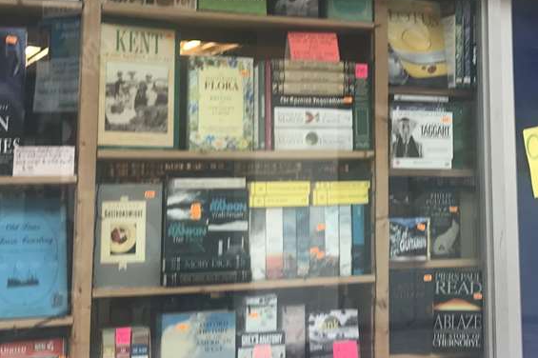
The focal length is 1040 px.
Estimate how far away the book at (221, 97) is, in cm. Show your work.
Opposite edges: (221, 55), (221, 152)
Physical size ~ 26.7 cm
Apparent size = 152 - 55 = 97 px
Depth = focal length * physical size / apparent size = 1040 * 26.7 / 97 = 286.3 cm
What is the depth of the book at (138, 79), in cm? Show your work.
Opposite edges: (139, 26), (136, 149)
Physical size ~ 32.5 cm
Apparent size = sqrt((139 - 136)**2 + (149 - 26)**2) = 123 px
Depth = focal length * physical size / apparent size = 1040 * 32.5 / 123 = 274.8 cm
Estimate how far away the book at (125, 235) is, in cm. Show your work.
Opposite edges: (130, 183), (128, 288)
Physical size ~ 27.2 cm
Apparent size = sqrt((130 - 128)**2 + (288 - 183)**2) = 105 px
Depth = focal length * physical size / apparent size = 1040 * 27.2 / 105 = 269.4 cm
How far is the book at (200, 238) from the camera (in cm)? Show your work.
Opposite edges: (206, 177), (206, 285)
Physical size ~ 29.0 cm
Apparent size = 285 - 177 = 108 px
Depth = focal length * physical size / apparent size = 1040 * 29.0 / 108 = 279.3 cm
